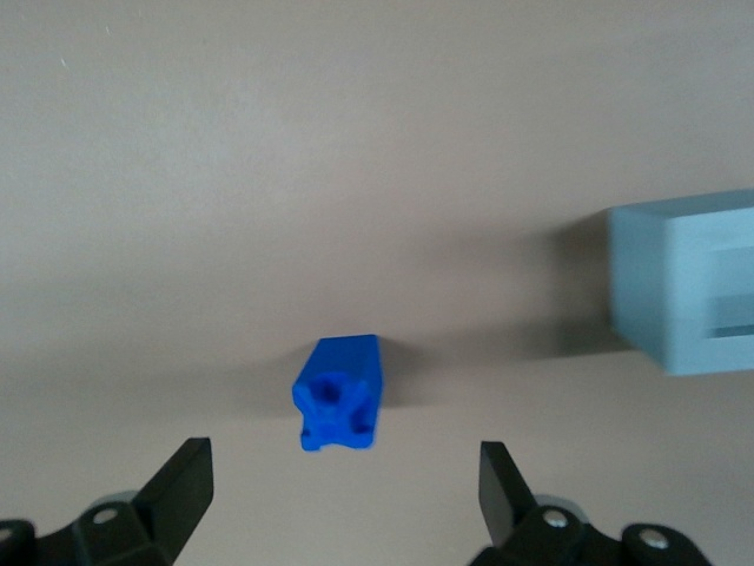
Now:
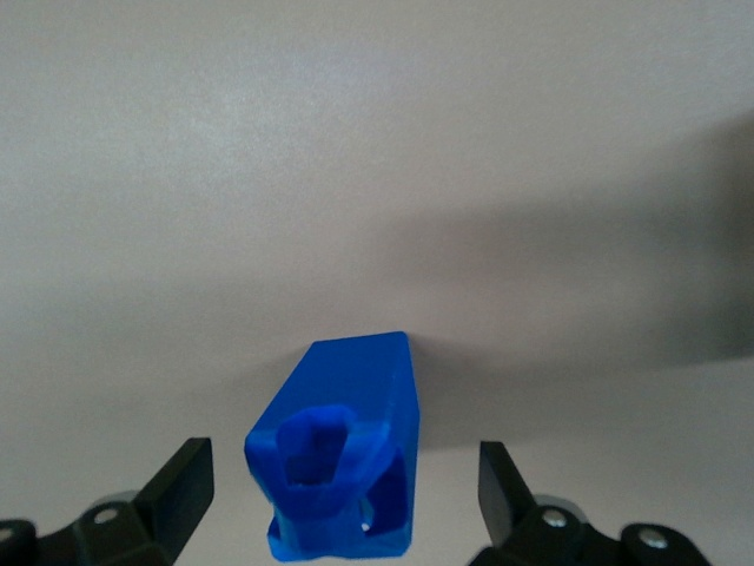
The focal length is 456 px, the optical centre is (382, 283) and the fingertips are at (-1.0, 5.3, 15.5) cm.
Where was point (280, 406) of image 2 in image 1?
[309, 372]
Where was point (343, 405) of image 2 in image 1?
[343, 372]
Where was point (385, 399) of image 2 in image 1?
[365, 370]
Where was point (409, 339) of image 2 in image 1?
[378, 339]
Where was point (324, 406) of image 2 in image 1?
[333, 372]
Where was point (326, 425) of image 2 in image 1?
[332, 382]
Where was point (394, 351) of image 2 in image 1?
[369, 346]
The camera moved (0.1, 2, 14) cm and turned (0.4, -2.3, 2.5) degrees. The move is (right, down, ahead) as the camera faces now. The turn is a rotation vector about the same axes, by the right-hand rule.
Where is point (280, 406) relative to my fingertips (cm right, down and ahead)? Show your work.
In image 1: (309, 372)
Lens distortion: small
Corrected for the turn = (309, 372) rotated by (-0.4, 2.3, -2.5) degrees = (332, 378)
Disparity in x = 332 - 280 = 52 px
Pixels from centre = 332 - 382 = -50 px
Depth = (focal length · move right - pixels from centre · move ahead) / disparity = (456 · 0.1 - (-50) · 14) / 52 = (45.6 - (-700)) / 52 = 745.6 / 52 = 14.3 cm
Right of the camera = (x - centre x) · depth / focal length = (280 - 382) · 14.3 / 456 = -3.2 cm
Down from the camera = (y - centre y) · depth / focal length = (406 - 283) · 14.3 / 456 = 3.9 cm
From the fingertips = (right, down, depth) - fingertips = (-3.2, 3.9, 14.3) - (-1.0, 5.3, 15.5) = (-2.2, -1.4, -1.2) cm
Is that point where the fingertips would close? maybe
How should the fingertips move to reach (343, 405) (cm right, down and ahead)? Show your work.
In image 1: (343, 372)
Lens distortion: small
Corrected for the turn = (343, 372) rotated by (-0.4, 2.3, -2.5) degrees = (365, 376)
Disparity in y = 376 - 405 = -29 px
Pixels from centre = 376 - 283 = 93 px
Depth = (focal length · move down - pixels from centre · move ahead) / disparity = (456 · 2 - 93 · 14) / (-29) = (912 - 1302) / (-29) = -390 / (-29) = 13.4 cm
Right of the camera = (x - centre x) · depth / focal length = (343 - 382) · 13.4 / 456 = -1.1 cm
Down from the camera = (y - centre y) · depth / focal length = (405 - 283) · 13.4 / 456 = 3.6 cm
From the fingertips = (right, down, depth) - fingertips = (-1.1, 3.6, 13.4) - (-1.0, 5.3, 15.5) = (-0.1, -1.7, -2.1) cm
Is that point where the fingertips would close? no
